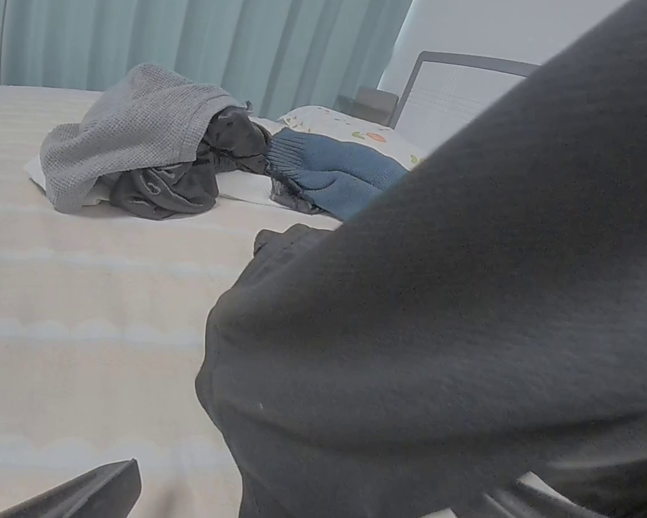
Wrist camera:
1. how much behind pixel (267, 17) is pixel (352, 114)
27 centimeters
2. Q: distance between pixel (296, 74) and pixel (4, 275)?
154 centimeters
3. I'm wondering how far pixel (267, 17) is from pixel (315, 31).
23 centimeters
4. Can you see whether pixel (327, 59) or pixel (4, 275) is farther from the camera?
Pixel (327, 59)
5. Is it the case that pixel (296, 74) is closer to the camera than pixel (374, 142)? True or false?
False
6. What's the z-distance of pixel (315, 31) from the camera?
134 centimeters
